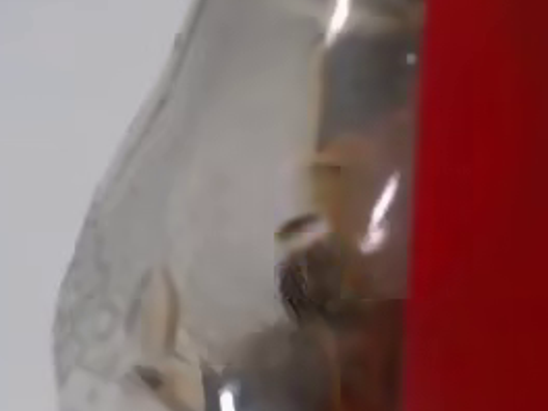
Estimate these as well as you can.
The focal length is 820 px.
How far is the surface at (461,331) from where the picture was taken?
About 14.4 cm
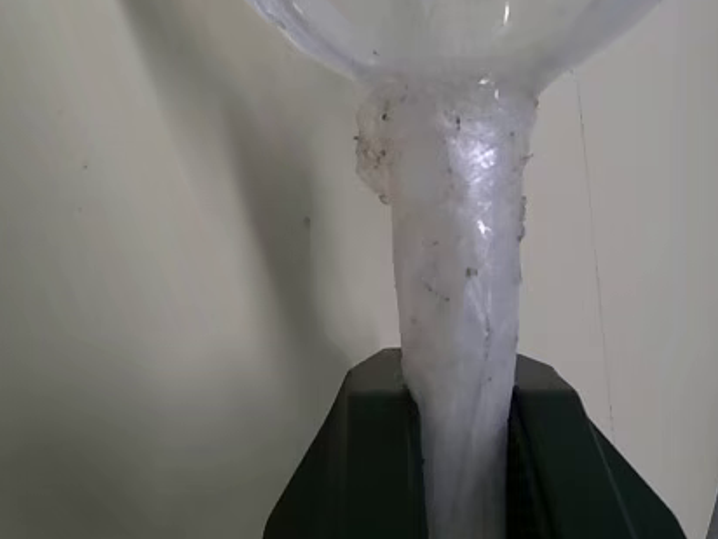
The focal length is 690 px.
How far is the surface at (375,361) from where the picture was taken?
About 8.0 cm
